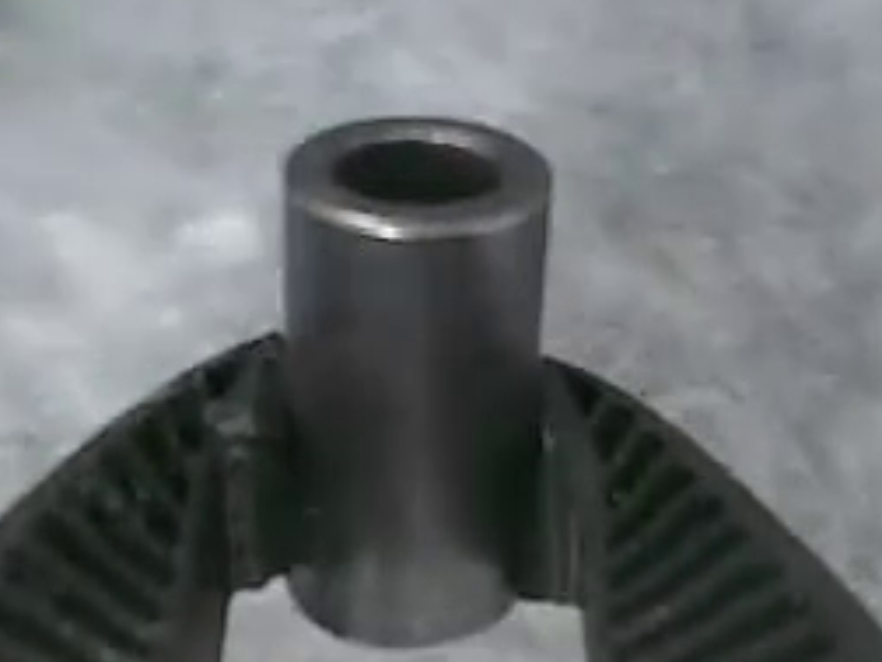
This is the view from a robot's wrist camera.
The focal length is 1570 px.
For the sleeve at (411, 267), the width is 0.018 metres.
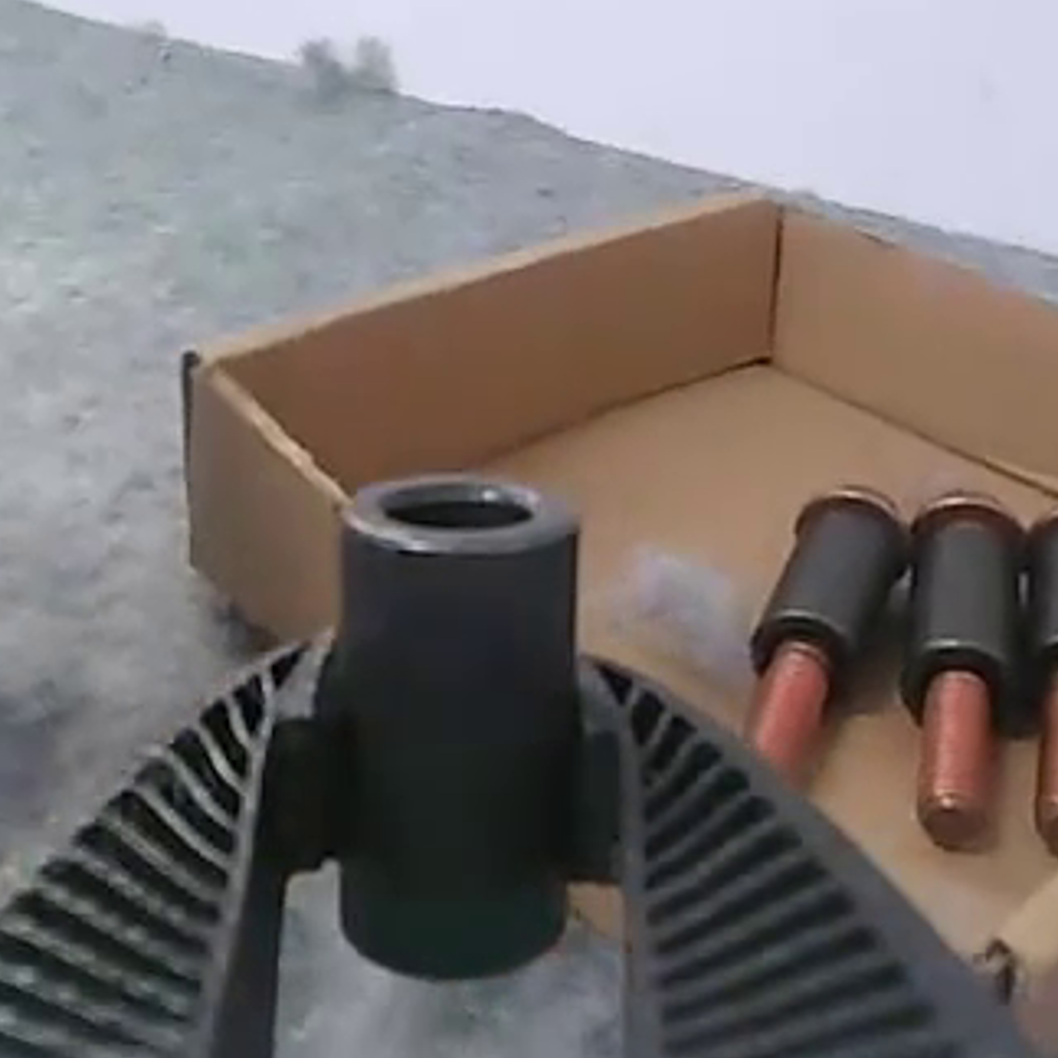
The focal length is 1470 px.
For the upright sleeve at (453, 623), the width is 0.018 metres.
